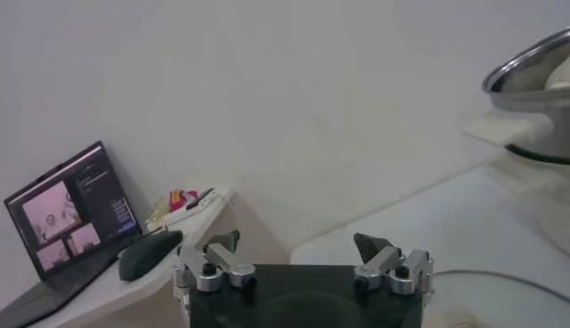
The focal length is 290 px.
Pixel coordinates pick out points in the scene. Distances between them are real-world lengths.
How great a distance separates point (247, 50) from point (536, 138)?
516 mm

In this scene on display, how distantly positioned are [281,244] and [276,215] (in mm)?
79

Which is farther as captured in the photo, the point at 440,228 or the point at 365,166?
the point at 365,166

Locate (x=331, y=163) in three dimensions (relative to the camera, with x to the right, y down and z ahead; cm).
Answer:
(10.1, -0.4, 65.6)

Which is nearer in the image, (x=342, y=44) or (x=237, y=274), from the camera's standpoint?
(x=237, y=274)

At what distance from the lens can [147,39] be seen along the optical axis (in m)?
0.639

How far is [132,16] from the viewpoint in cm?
63.1

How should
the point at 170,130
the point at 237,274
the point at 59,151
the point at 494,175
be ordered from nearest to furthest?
the point at 237,274 → the point at 494,175 → the point at 170,130 → the point at 59,151

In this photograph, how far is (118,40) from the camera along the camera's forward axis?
649 mm

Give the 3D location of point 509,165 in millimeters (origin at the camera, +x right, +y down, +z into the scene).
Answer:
(253, 0, 328)

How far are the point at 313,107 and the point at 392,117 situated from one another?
6.57 inches

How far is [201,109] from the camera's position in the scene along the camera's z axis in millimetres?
663

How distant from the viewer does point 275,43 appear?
1.982 feet

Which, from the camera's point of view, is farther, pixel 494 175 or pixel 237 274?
pixel 494 175

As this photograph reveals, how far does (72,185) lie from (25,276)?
1.194ft

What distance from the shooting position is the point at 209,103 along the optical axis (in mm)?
658

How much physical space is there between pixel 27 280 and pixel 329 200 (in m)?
0.906

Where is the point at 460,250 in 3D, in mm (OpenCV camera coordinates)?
(264, 128, 441)

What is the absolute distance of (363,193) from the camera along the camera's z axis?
2.177 feet

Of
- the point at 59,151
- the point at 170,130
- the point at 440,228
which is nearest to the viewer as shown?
the point at 440,228

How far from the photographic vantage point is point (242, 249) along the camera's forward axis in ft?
2.438

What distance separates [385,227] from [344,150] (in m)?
0.183

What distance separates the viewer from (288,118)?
0.643m
